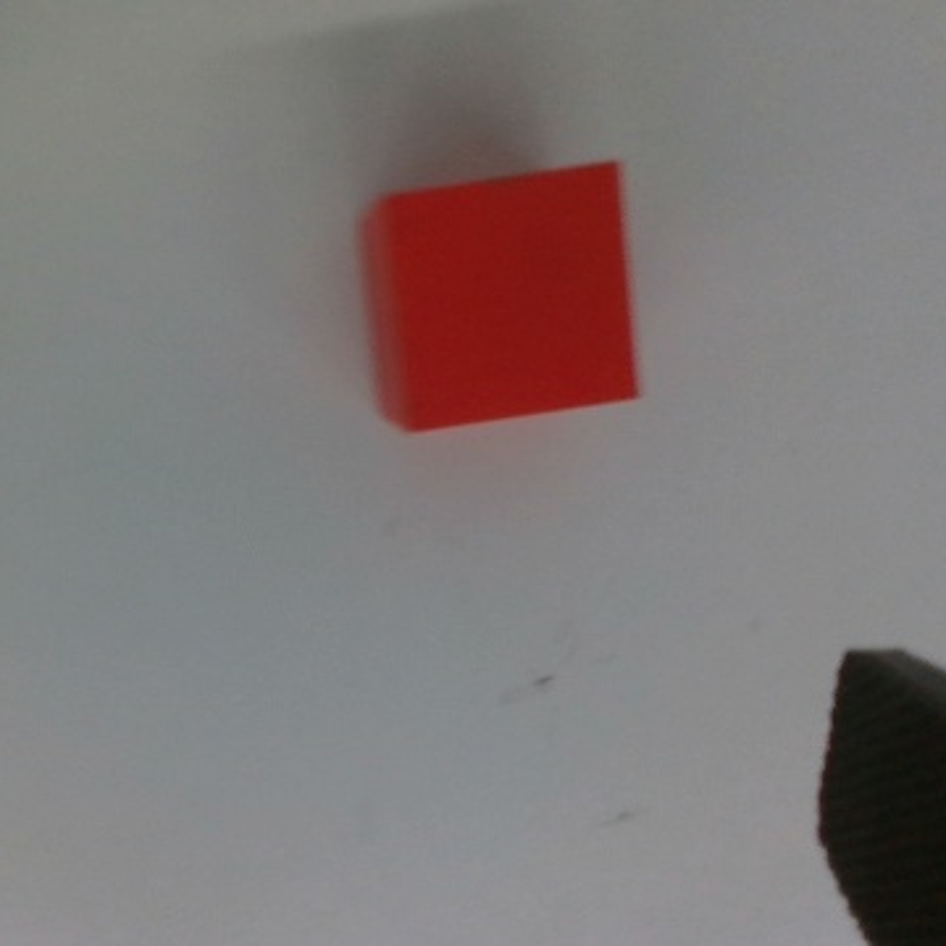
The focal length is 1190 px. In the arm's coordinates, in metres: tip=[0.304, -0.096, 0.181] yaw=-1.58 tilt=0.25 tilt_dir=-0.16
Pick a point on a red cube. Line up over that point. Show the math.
Red cube: pixel (505, 292)
Going straight down, the gripper lands at: (303, 499)
Offset right in the image ≈ 0.043 m
Offset up in the image ≈ 0.047 m
Image right, in the arm's axes = (cos(yaw), sin(yaw)) = (cos(-1.58), sin(-1.58)) = (-0.009, -1.000)
Image up, in the arm's axes = (-sin(yaw), cos(yaw)) = (1.000, -0.009)
Move = offset right * image right + offset up * image up = 0.043 * (-0.009, -1.000) + 0.047 * (1.000, -0.009) = (0.047, -0.043) m
Target = tip + move = (0.304, -0.096) + (0.047, -0.043) = (0.351, -0.139) m
Length of the move = sqrt(0.047^2 + (-0.043)^2) = 0.064 m
Already lined up (within 0.02 m)? 0.064 >= 0.02, so no
